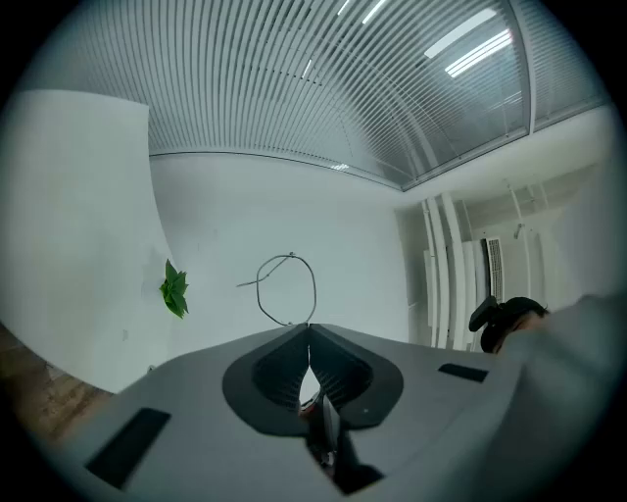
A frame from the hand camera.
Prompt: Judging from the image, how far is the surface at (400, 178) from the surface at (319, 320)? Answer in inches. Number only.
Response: 45.7

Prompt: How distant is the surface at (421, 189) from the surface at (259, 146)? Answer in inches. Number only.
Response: 48.3

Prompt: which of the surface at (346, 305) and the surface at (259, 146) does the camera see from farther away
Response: surface at (346, 305)

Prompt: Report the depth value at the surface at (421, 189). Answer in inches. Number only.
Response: 40.0

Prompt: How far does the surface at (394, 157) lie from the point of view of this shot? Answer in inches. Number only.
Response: 28.0

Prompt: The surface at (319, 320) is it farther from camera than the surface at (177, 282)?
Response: Yes

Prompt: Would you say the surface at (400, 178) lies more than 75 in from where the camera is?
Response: No

